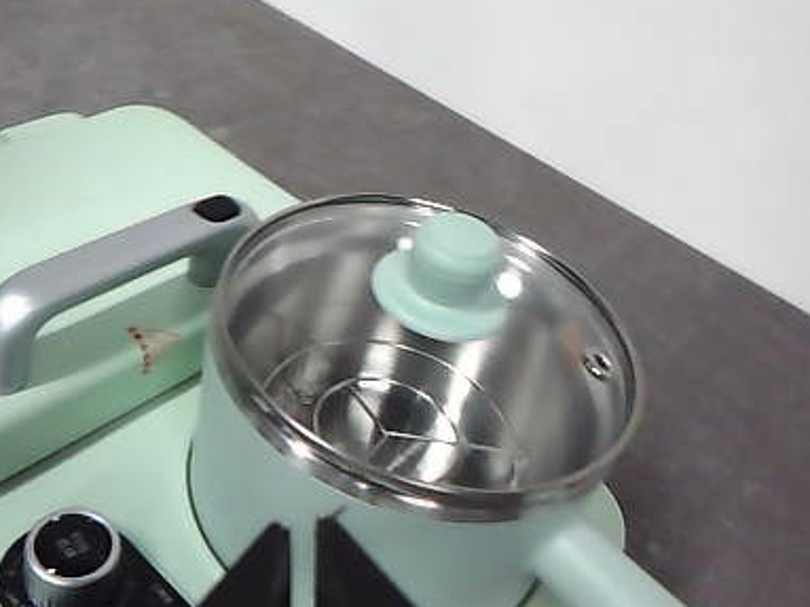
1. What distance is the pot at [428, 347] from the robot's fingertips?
22.7 cm, roughly.
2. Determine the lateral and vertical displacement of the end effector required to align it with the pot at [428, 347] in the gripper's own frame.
The gripper should go 4.7 cm to the right and 6.1 cm down.
